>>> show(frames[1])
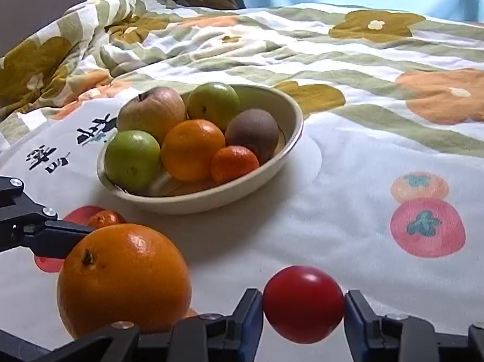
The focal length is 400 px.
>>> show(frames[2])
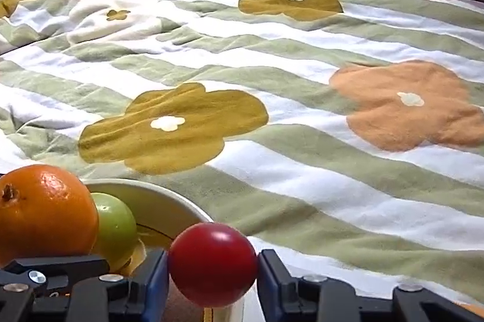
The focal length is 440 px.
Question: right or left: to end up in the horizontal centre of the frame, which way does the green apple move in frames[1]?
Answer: Right

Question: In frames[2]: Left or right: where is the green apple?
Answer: Left

